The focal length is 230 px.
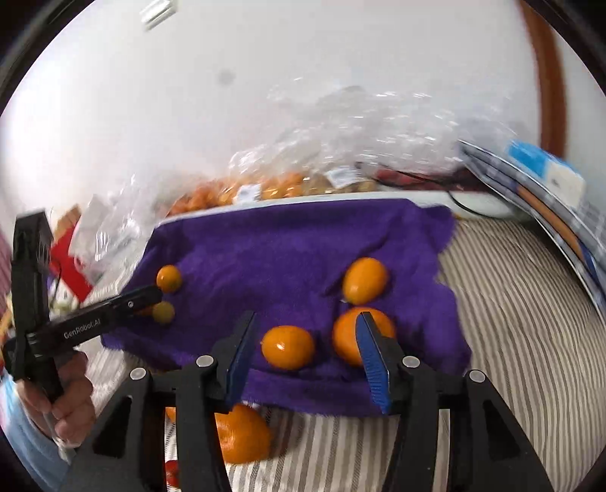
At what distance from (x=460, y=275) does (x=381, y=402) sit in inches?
6.96

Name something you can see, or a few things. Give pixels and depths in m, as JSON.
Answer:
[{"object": "orange kumquat", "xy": [288, 347], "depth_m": 0.143}]

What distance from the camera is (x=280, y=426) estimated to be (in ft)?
0.416

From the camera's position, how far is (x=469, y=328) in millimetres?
148

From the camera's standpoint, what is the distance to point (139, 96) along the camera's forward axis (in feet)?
1.117

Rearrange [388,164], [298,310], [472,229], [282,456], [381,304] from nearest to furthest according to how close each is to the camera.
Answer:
[282,456] < [381,304] < [298,310] < [472,229] < [388,164]

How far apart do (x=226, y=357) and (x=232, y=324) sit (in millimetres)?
127

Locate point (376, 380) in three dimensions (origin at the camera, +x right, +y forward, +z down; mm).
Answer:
(26, 77, 47)

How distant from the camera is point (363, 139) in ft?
1.079

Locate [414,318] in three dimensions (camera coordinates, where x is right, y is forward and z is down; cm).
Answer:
(7.3, 14.3, 4.2)

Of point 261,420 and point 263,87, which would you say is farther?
point 263,87

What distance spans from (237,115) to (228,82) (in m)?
0.074

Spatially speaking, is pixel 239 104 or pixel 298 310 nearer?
pixel 298 310

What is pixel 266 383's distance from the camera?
0.395 ft

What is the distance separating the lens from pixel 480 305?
0.523 ft

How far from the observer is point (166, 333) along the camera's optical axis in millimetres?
200

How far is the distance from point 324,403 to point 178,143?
54.6 cm

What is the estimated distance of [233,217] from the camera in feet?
0.999
